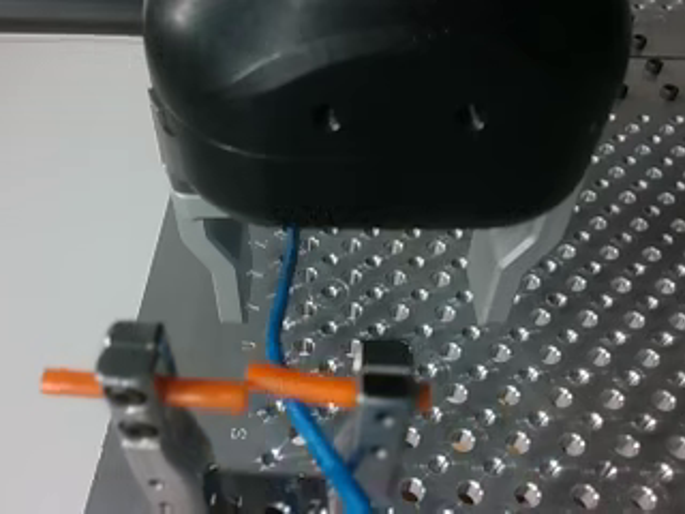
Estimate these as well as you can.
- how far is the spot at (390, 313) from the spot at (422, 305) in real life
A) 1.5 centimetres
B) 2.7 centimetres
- A)
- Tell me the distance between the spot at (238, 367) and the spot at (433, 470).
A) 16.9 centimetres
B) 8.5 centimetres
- B)
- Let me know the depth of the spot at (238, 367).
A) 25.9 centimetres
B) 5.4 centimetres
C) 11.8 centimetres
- A)
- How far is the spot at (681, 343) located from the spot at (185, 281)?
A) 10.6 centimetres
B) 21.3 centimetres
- B)
